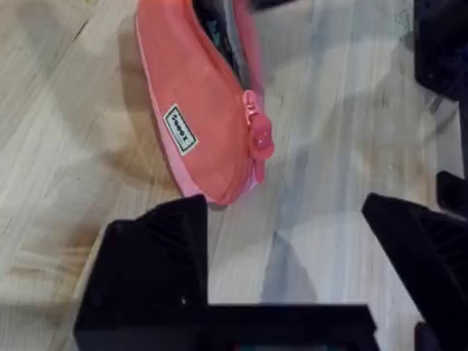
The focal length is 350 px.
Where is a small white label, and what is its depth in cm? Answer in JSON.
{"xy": [185, 139], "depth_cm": 27.5}
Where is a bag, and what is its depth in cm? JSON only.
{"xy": [203, 68], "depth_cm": 24.6}
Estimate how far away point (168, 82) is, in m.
0.277
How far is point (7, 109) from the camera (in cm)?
28.5
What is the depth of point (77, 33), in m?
0.333
